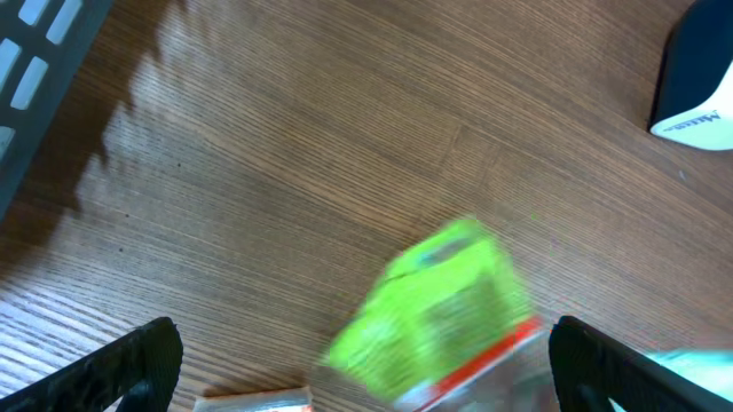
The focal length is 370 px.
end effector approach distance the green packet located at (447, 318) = 146mm
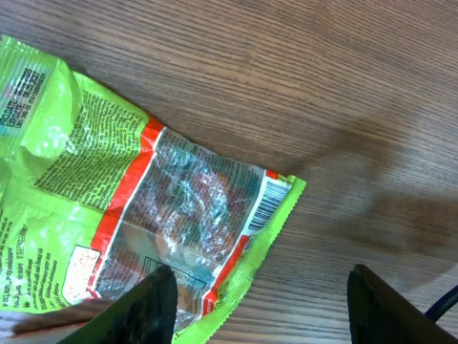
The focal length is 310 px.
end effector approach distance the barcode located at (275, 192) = 97mm
